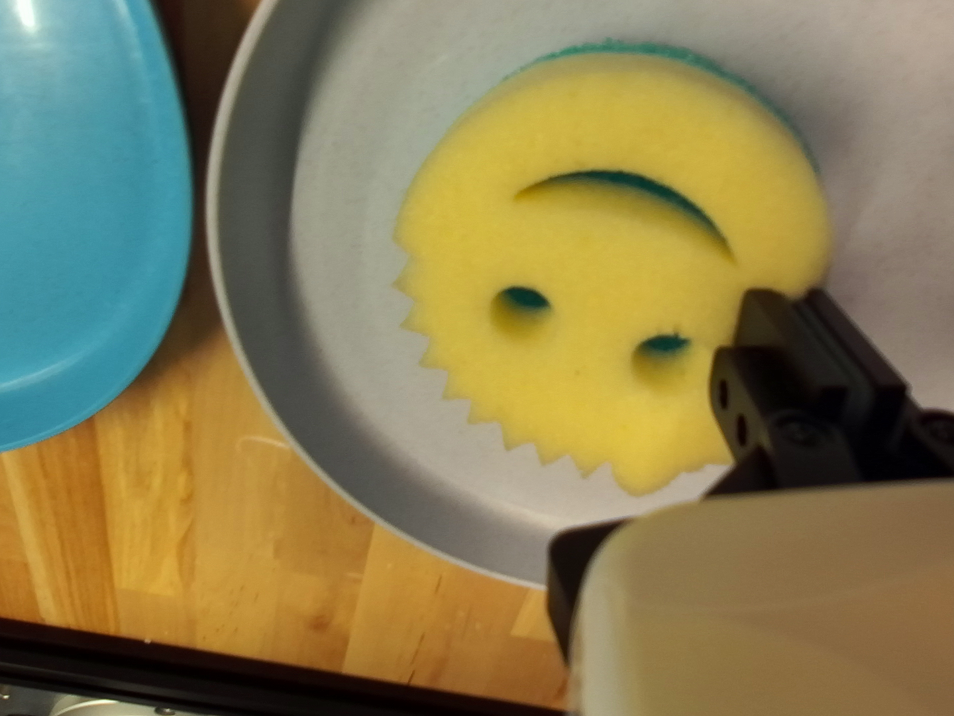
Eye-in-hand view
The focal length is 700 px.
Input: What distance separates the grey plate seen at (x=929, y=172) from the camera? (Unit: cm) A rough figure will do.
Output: 18 centimetres
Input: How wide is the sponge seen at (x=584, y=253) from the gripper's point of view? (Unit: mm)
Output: 76 millimetres
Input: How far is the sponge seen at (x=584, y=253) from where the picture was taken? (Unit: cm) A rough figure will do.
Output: 15 centimetres
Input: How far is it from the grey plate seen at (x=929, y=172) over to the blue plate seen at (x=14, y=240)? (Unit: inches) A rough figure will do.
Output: 10 inches
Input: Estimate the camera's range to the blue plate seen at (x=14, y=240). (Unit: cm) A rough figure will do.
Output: 21 centimetres
